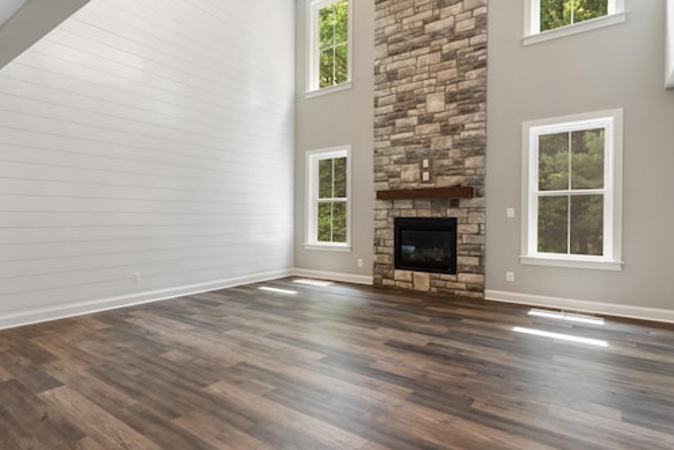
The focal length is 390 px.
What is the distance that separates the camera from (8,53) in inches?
123

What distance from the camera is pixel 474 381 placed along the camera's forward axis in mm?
2729

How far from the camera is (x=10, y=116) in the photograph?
3.59 m

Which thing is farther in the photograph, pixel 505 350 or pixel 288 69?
pixel 288 69

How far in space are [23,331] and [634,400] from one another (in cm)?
492

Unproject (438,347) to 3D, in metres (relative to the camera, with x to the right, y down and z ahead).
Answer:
(0.85, 1.05, 3.41)

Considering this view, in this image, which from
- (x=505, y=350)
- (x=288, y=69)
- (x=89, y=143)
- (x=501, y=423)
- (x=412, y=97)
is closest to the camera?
(x=501, y=423)

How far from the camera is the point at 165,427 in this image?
6.63 feet

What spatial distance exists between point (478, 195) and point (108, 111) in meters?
4.86

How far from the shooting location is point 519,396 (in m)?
2.53

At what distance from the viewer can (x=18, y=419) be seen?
2021 mm

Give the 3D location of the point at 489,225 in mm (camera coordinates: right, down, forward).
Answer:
(2056, -6, 5440)

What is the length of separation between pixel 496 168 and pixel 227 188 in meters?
3.90

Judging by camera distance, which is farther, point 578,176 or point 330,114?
point 330,114

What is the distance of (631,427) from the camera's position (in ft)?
7.28

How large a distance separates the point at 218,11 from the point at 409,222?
433 cm

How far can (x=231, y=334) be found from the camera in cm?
363

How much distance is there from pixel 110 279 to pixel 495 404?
4.20 m

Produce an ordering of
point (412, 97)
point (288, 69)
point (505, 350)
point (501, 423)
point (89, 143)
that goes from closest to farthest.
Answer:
point (501, 423)
point (505, 350)
point (89, 143)
point (412, 97)
point (288, 69)

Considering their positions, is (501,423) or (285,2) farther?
(285,2)

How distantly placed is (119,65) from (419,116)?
163 inches

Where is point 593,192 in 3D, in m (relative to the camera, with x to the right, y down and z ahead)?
(3.05, -0.39, 4.87)

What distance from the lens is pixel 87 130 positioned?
164 inches
